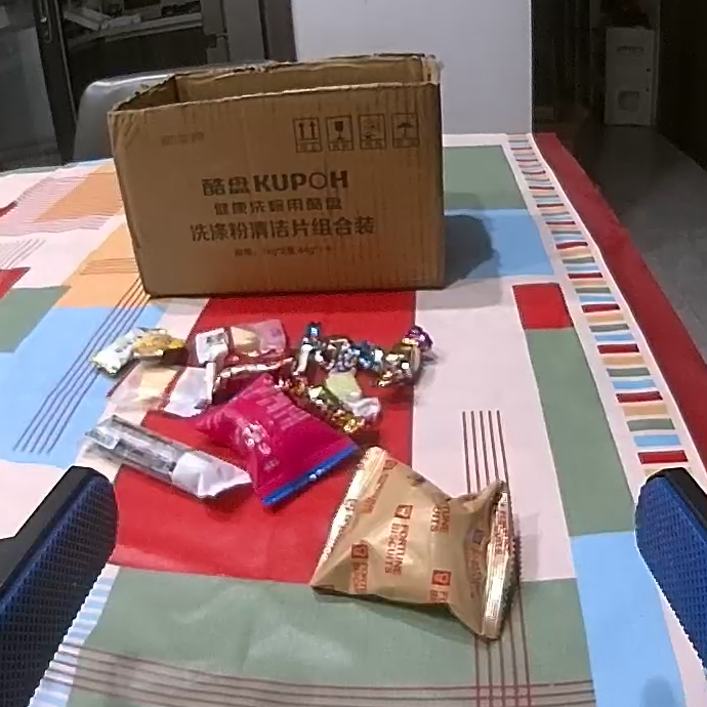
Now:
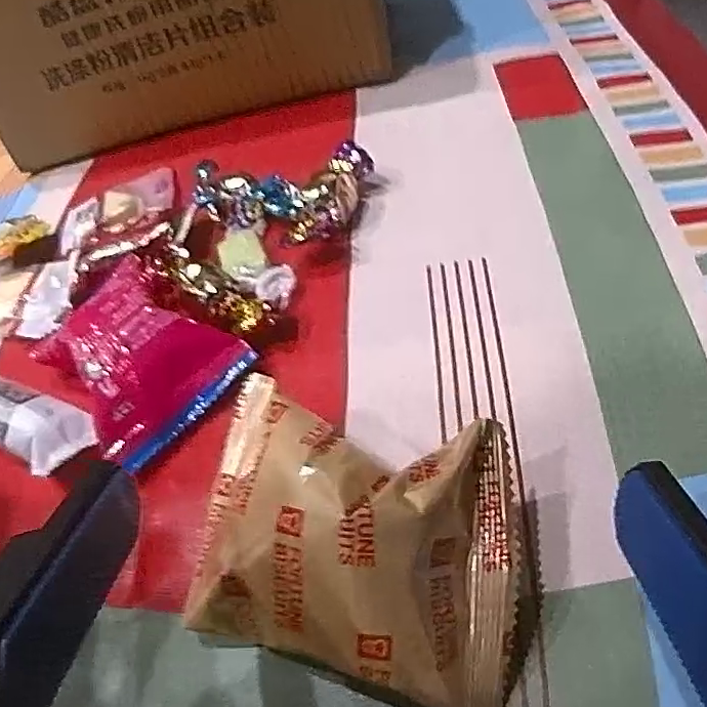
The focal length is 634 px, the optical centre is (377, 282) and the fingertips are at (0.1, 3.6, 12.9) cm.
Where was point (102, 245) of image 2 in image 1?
[241, 363]
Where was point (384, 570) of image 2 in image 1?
[452, 537]
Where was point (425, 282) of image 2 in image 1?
[461, 420]
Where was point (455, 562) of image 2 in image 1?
[483, 544]
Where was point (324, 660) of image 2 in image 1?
[406, 591]
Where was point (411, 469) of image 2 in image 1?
[461, 497]
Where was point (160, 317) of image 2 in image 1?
[299, 413]
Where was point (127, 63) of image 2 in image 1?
[259, 237]
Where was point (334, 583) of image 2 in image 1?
[424, 543]
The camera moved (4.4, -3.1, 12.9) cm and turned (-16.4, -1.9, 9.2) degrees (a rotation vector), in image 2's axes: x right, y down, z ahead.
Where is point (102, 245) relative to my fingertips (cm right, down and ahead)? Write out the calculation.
Match in image 1: (241, 363)
Lens distortion: too large to triangulate
Depth ≈ 23.9 cm
Right of the camera ≈ -11.1 cm
Down from the camera ≈ -1.5 cm
Offset = (right, down, depth) - fingertips = (-11.1, -1.5, 23.9) - (0.1, 3.6, 12.9) = (-11.2, -5.1, 11.0) cm
Would closing now pinch that exact spot? no
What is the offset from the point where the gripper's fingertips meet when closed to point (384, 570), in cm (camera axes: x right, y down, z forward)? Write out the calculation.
Match in image 1: (452, 537)
Lens distortion: significant, but it mostly cancels in the depth
Corrected for the turn = (452, 537) rotated by (16.4, 1.9, -9.2) degrees = (491, 329)
Disparity in y = 329 - 570 = -241 px
Pixels from centre = 329 - 282 = 47 px
Depth = (focal length * move down - pixels from centre * move ahead) / disparity = (634 * (-3.1) - 47 * 12.9) / (-241) = (-1965.4 - 606.3) / (-241) = -2571.7 / (-241) = 10.7 cm
Right of the camera ≈ 0.1 cm
Down from the camera ≈ 5.2 cm
Offset = (right, down, depth) - fingertips = (0.1, 5.2, 10.7) - (0.1, 3.6, 12.9) = (0.0, 1.6, -2.2) cm
Would closing now pinch that exact spot? maybe
